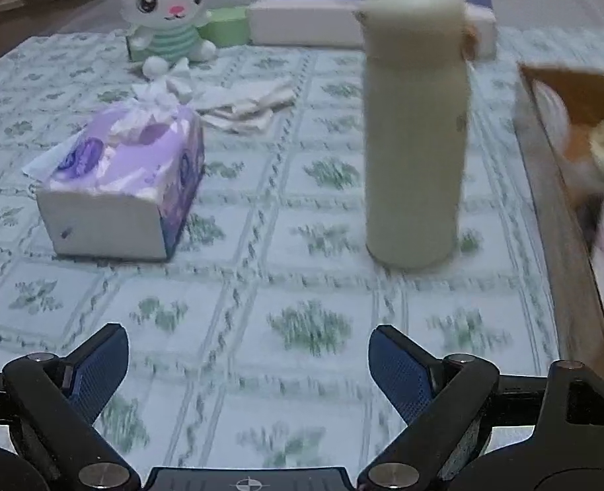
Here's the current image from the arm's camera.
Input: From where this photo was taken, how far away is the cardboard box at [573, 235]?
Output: It's about 0.259 metres away.
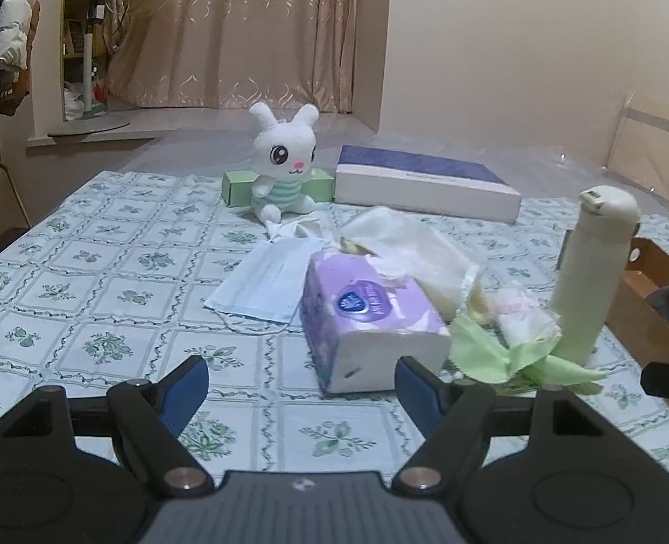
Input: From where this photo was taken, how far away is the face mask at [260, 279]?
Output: It's about 0.447 metres away.
